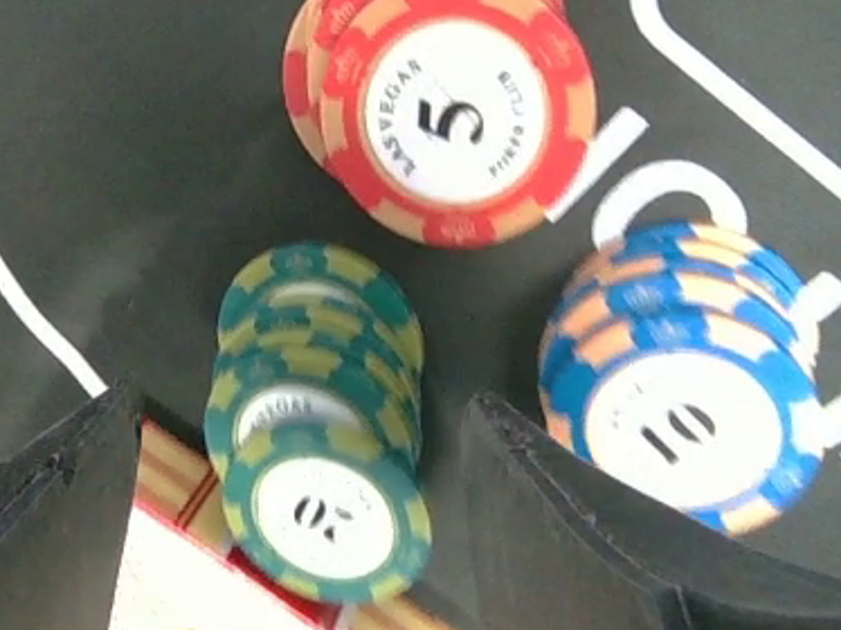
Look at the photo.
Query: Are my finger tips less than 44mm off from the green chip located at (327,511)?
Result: Yep
